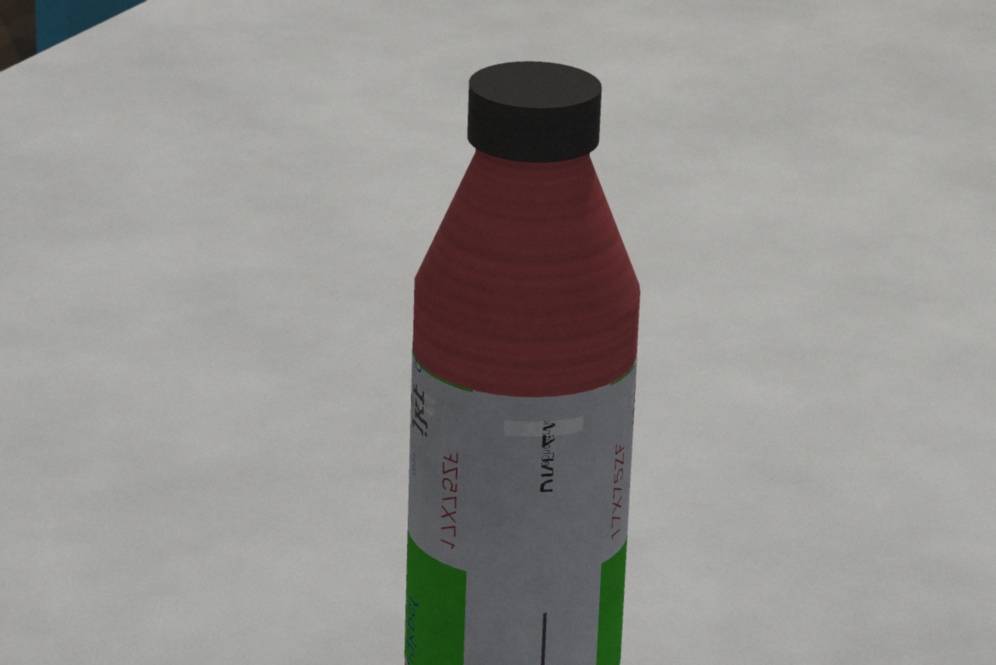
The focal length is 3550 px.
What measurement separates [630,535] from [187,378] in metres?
0.154

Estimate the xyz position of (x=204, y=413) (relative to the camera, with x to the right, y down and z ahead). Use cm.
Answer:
(-8.4, 2.3, 100.9)

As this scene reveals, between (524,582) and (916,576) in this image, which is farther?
(916,576)

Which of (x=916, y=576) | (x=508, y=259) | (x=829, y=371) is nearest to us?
(x=508, y=259)

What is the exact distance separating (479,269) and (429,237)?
33.5cm

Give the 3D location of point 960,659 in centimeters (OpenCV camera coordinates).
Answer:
(11.7, 8.2, 89.5)

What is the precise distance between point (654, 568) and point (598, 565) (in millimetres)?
107

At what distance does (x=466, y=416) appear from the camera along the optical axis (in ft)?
2.649

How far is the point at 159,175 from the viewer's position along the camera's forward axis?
1.171 metres

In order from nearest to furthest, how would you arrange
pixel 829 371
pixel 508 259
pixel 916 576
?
pixel 508 259 < pixel 916 576 < pixel 829 371

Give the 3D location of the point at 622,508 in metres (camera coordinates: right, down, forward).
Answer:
(0.029, 0.041, 0.831)

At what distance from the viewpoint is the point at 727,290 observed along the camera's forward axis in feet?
3.613

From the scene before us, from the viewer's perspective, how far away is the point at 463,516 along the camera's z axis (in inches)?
32.20

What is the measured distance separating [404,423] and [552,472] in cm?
20.2

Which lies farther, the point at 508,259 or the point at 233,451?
the point at 233,451

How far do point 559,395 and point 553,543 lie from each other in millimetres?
38

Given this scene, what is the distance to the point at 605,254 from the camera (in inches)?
31.60

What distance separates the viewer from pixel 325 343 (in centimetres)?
105.5

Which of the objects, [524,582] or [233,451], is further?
[233,451]

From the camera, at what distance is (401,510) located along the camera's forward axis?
95.9cm

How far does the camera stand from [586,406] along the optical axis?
0.807 metres

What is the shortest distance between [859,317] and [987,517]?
0.436ft

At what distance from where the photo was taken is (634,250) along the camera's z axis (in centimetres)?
112.7
